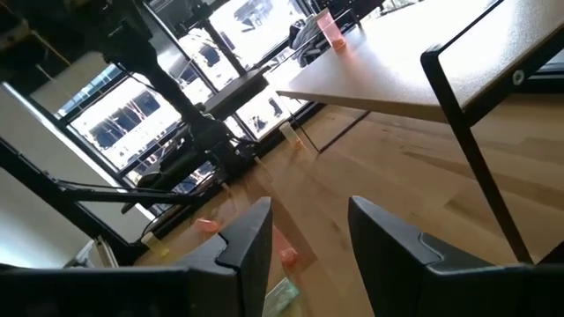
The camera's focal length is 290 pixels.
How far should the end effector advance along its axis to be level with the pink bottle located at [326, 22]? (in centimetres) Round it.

42

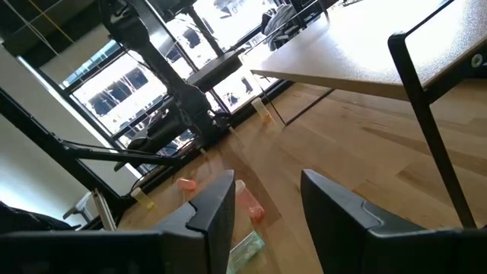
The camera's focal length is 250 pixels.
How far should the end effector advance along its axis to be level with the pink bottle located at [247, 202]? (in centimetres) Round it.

25

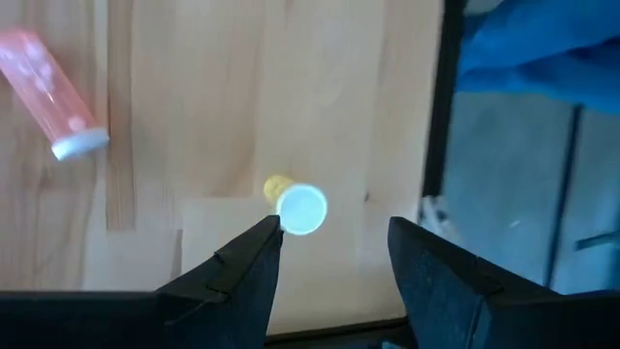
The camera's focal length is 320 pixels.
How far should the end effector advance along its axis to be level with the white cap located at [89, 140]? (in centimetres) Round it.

7

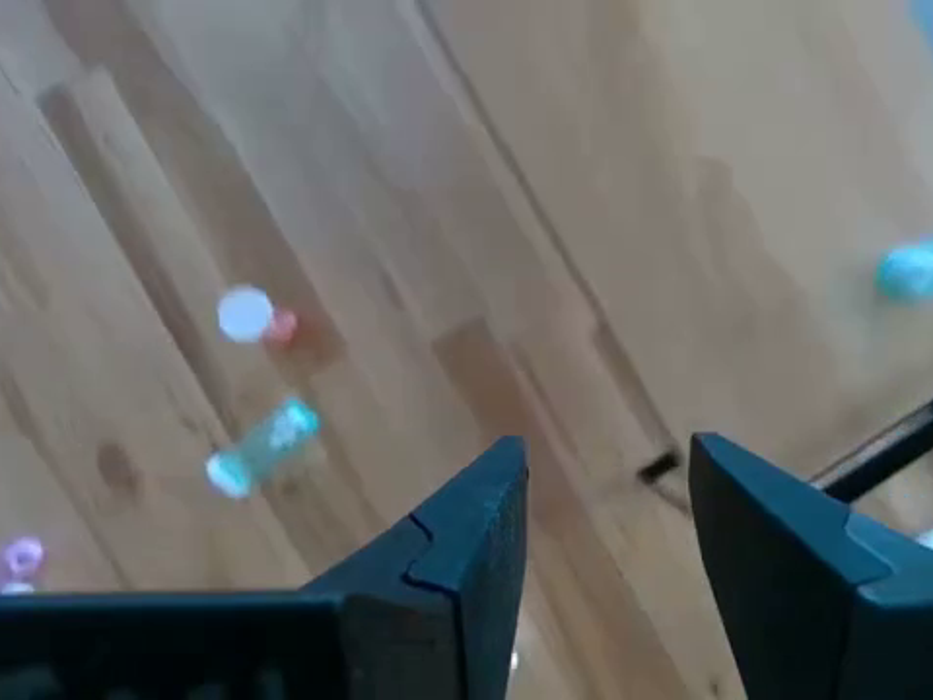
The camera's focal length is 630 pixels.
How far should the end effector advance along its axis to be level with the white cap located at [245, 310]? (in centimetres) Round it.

22

